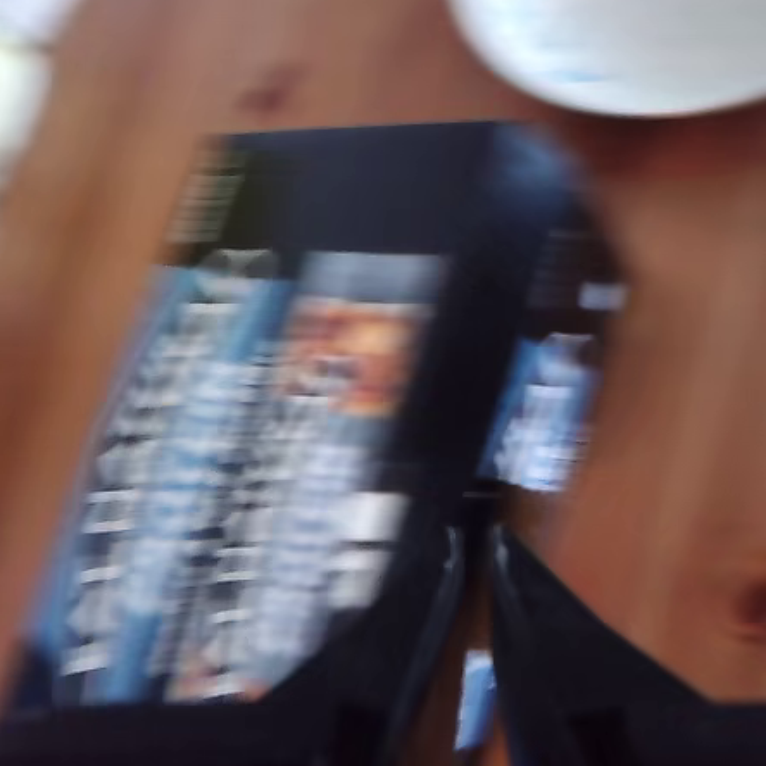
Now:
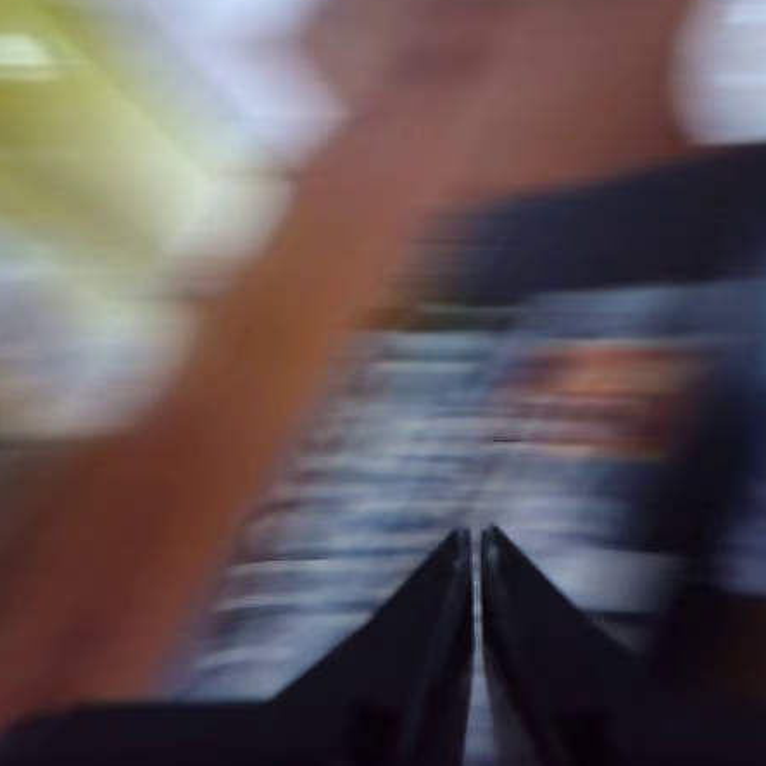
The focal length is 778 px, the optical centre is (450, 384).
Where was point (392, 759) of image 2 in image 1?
on the gripper
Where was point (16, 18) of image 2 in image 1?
out of view
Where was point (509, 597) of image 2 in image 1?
on the gripper
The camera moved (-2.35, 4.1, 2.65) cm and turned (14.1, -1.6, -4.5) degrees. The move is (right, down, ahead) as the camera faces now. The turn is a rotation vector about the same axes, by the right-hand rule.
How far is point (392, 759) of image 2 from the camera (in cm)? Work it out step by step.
In image 1: it moves with the camera, so can't triangulate
Depth ≈ 7.0 cm
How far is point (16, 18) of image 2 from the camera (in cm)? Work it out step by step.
In image 1: out of view, so can't triangulate
Depth ≈ 39.9 cm
